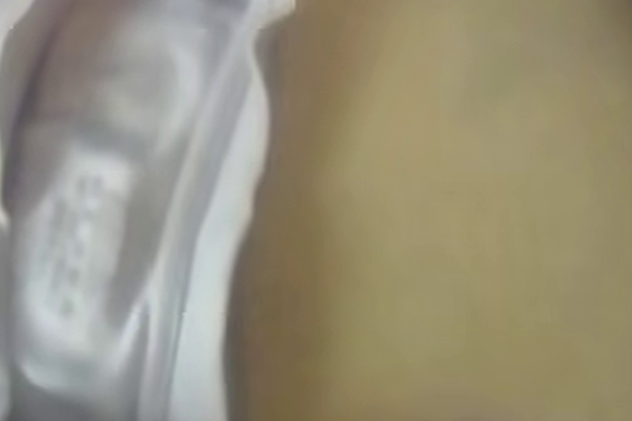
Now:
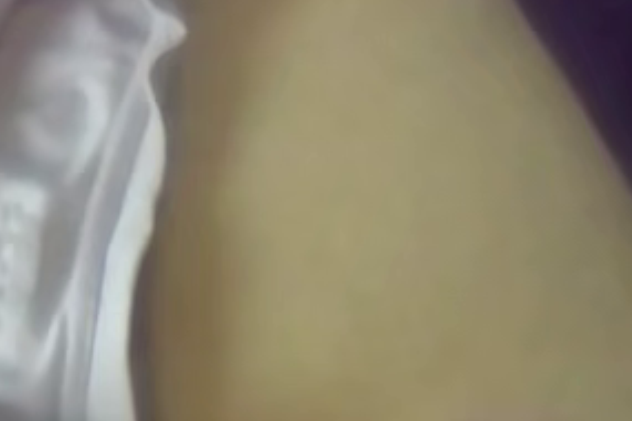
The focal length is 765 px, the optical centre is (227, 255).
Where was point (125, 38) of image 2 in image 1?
[221, 5]
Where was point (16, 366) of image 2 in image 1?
[89, 359]
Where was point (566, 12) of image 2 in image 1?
out of view
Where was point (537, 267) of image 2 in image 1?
out of view
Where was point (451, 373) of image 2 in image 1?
[560, 389]
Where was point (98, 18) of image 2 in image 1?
out of view
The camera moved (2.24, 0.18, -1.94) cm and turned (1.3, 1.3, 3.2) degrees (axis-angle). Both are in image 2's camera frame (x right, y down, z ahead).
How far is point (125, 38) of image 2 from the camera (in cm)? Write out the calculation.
Same point in image 1: (221, 5)
Lens distortion: too large to triangulate
Depth ≈ 24.1 cm
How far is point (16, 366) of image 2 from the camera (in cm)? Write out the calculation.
Same point in image 1: (89, 359)
Lens distortion: too large to triangulate
Depth ≈ 21.5 cm
